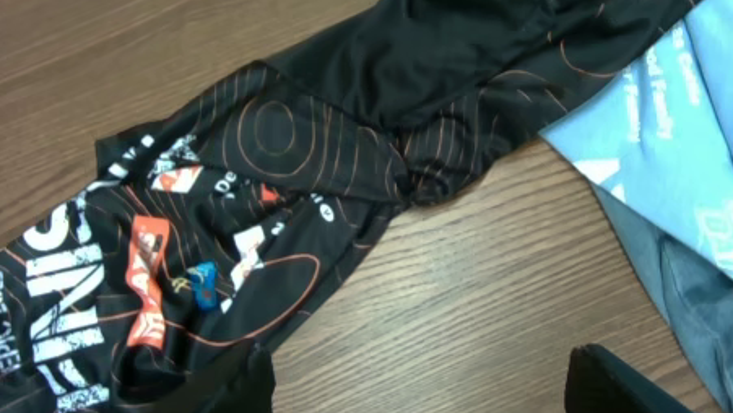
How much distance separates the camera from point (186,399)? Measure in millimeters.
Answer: Depth: 74 millimeters.
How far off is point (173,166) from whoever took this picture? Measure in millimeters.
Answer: Maybe 379 millimeters.
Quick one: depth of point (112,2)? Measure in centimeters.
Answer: Its depth is about 45.8 centimeters.
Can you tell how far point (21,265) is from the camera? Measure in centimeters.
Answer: Maybe 38.0 centimeters.
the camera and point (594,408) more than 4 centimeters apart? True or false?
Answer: True.
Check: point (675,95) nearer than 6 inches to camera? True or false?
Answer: False.
